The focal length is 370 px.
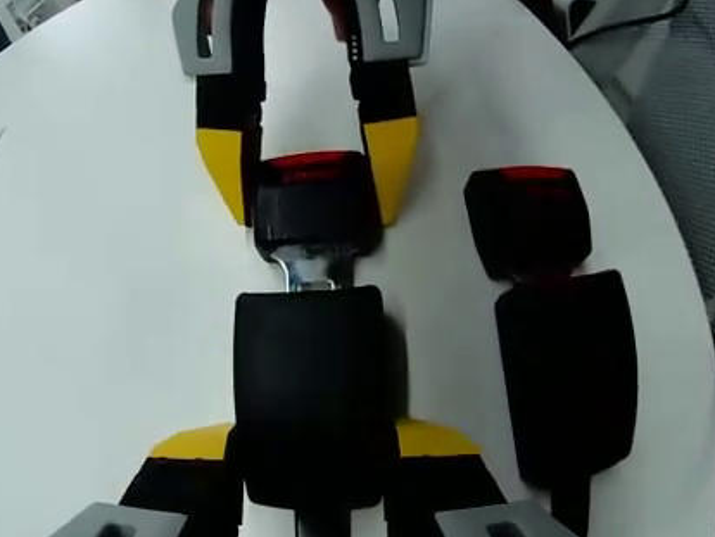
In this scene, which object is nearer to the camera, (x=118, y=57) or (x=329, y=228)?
(x=329, y=228)

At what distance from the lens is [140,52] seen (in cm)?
24.8

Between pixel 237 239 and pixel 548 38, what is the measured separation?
0.29 meters

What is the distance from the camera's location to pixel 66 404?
0.13 meters

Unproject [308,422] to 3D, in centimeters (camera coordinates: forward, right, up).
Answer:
(10.1, -1.3, -4.6)

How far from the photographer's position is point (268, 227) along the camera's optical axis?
0.14 meters

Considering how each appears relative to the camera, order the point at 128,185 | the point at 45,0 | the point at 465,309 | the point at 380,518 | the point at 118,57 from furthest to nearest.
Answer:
the point at 45,0
the point at 118,57
the point at 128,185
the point at 465,309
the point at 380,518

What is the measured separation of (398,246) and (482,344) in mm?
56

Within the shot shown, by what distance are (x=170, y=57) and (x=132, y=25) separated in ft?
0.47

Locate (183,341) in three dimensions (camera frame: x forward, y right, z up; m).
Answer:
(0.144, -0.074, -0.033)

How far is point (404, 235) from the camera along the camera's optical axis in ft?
0.53

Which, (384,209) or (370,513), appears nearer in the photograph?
(370,513)

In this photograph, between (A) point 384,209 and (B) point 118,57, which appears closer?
(A) point 384,209

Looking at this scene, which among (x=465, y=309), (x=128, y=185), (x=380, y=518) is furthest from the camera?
(x=128, y=185)

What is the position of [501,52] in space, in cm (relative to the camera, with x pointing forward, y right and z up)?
(22.1, 11.2, 15.4)

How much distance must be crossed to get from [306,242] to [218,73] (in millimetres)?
77

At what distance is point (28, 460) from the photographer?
114 mm

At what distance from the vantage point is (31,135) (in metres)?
0.21

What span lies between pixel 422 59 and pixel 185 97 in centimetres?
17.3

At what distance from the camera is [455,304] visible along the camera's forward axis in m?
0.15

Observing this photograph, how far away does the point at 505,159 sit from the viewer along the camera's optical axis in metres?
0.18

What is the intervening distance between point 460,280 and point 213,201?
12.5 cm

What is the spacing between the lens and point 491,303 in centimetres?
14.9
